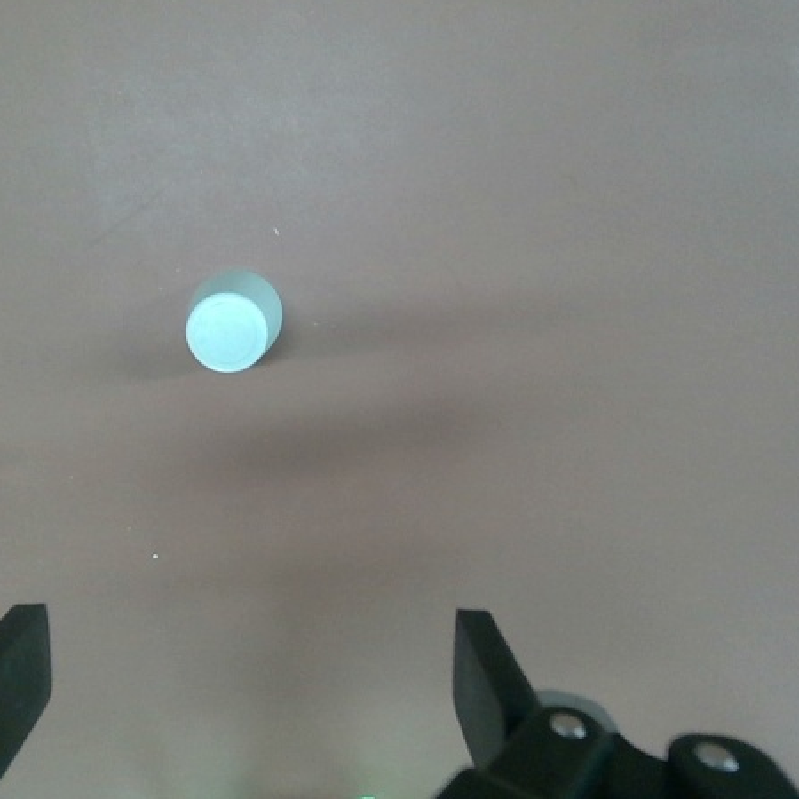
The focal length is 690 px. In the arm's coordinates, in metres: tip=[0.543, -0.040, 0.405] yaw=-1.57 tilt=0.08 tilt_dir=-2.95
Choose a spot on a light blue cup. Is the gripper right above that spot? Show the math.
Light blue cup: at (235, 320)
Going straight down, the gripper lands at: (278, 350)
Error right in the picture ≈ -0.028 m
Error up in the picture ≈ 0.036 m
Picture right, in the arm's axes = (cos(yaw), sin(yaw)) = (cos(-1.57), sin(-1.57)) = (0.001, -1.000)
Picture up, in the arm's axes = (-sin(yaw), cos(yaw)) = (1.000, 0.001)
Move = error right × picture right + error up × picture up = -0.028 × (0.001, -1.000) + 0.036 × (1.000, 0.001) = (0.036, 0.028) m
Target = tip + move = (0.543, -0.040) + (0.036, 0.028) = (0.579, -0.012) m
Length of the move = √(0.036² + 0.028²) = 0.046 m
Lined up (within 0.02 m)? 0.046 ≥ 0.02, so no
